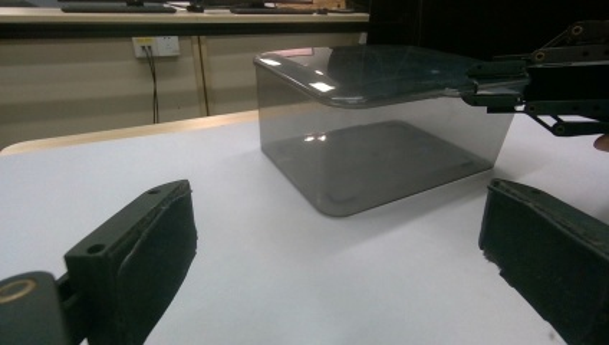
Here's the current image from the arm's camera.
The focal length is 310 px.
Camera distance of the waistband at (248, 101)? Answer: I don't see any waistband in this image.
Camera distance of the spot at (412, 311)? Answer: The camera is 7.3 inches from the spot at (412, 311).
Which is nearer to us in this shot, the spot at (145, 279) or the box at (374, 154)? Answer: Closer: the spot at (145, 279)
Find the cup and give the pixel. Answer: I can't tell, because I don't see any cup.
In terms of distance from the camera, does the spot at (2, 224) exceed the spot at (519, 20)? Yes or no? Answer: no
